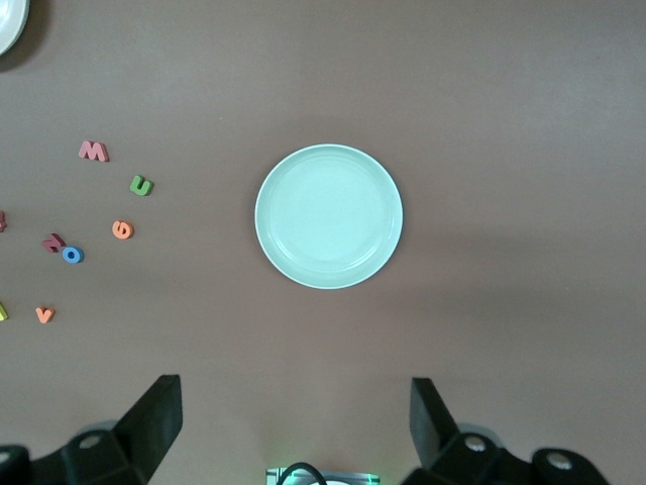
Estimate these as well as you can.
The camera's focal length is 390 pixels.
**Question:** Compute the norm of the vector from point [626, 192] to the pale green plate near [328, 216]. Report lengths in mm. Digits only.
**Answer:** 411

**Question:** How far away from the viewer does the pale green plate near [328, 216] sit? Report lengths in mm. Digits only.
**Answer:** 546

**Question:** Need depth of point [197, 362] from the camera. Report lengths in mm. Digits only.
**Answer:** 617

**Question:** What's farther from the viewpoint: point [209, 294] or point [401, 97]?
**Answer:** point [209, 294]

**Question:** distance camera point [340, 260]
Report lengths in mm. Digits only.
**Answer:** 563

**Question:** Let me know the depth of point [19, 283]. Report lengths in mm. Digits only.
**Answer:** 586

**Question:** depth of point [626, 192]
Report lengths in mm. Digits only.
**Answer:** 532

